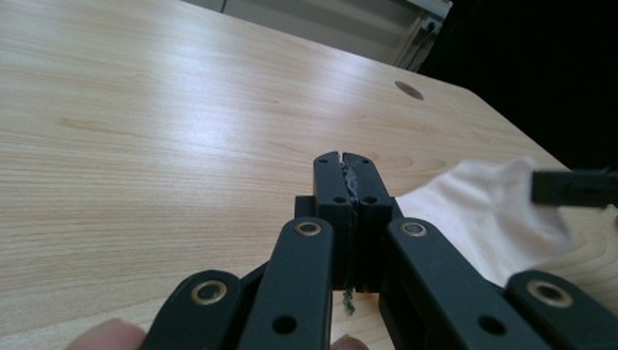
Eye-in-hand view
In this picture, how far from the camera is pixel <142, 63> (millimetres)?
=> 222 mm
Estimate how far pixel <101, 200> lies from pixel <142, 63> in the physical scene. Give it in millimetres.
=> 130 mm
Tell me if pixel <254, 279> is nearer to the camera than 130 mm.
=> yep
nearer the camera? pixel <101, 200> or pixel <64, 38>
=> pixel <101, 200>
